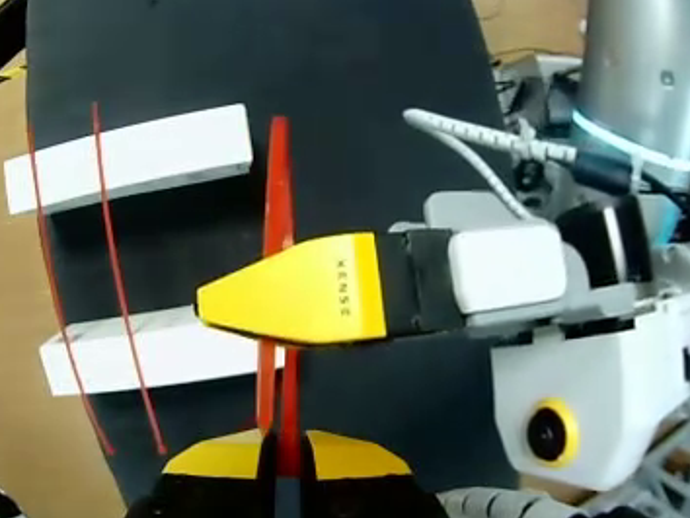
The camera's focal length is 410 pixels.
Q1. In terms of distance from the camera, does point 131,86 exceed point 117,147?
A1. yep

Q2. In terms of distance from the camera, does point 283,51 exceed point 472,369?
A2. nope

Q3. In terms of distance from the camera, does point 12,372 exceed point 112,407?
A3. yep

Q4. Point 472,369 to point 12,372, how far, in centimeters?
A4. That's roughly 148.0 cm.

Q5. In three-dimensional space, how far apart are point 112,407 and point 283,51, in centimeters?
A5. They're about 55.0 cm apart.

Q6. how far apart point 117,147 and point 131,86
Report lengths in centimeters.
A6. Just about 15.3 cm.

